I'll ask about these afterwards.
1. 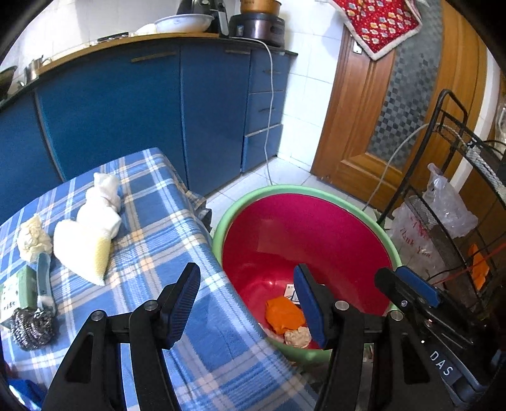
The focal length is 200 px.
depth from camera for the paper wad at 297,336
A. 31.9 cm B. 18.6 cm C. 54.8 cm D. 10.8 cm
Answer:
A
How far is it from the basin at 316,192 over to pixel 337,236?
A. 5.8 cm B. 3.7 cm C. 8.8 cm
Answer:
C
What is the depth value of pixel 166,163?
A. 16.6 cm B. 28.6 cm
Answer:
B
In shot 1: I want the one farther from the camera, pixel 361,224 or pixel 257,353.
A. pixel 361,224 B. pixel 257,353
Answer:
A
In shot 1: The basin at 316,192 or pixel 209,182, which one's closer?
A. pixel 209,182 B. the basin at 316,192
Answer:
B
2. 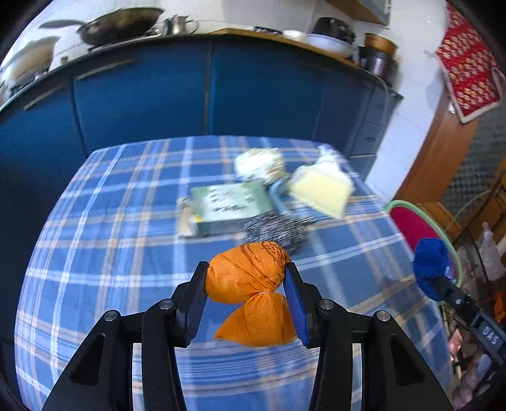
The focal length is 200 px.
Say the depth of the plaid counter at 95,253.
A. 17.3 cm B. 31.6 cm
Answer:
A
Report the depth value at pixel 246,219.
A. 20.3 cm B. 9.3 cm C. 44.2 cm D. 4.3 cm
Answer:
A
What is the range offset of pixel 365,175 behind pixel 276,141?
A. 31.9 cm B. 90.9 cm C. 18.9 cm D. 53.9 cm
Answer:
B
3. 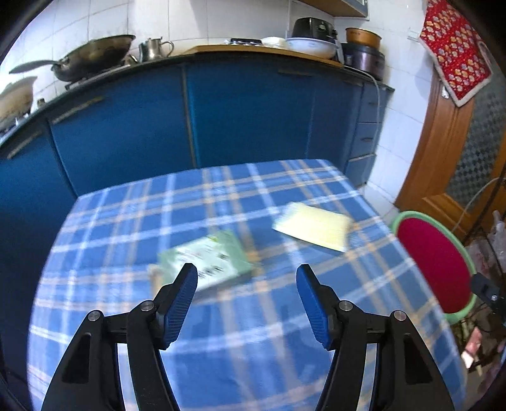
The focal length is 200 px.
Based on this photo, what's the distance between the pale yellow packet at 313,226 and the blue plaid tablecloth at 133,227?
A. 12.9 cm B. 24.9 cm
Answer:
B
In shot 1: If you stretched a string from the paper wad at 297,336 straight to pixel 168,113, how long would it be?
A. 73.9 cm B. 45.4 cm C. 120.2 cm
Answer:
A
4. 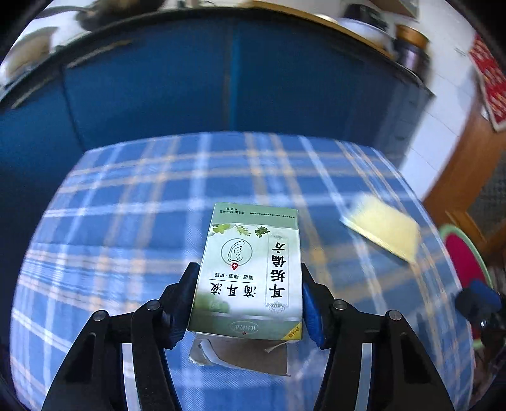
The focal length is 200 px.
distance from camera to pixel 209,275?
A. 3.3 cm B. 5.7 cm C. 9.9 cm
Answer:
C
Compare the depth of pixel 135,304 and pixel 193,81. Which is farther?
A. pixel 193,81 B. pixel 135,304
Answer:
A
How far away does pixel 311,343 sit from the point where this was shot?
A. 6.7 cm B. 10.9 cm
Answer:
B
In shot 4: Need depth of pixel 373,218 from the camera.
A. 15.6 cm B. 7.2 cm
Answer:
A
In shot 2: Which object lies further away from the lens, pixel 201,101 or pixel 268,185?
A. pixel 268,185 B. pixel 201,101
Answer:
B
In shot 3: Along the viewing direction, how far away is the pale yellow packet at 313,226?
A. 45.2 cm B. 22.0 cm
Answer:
B
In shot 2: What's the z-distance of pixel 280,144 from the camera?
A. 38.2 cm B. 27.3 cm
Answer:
A
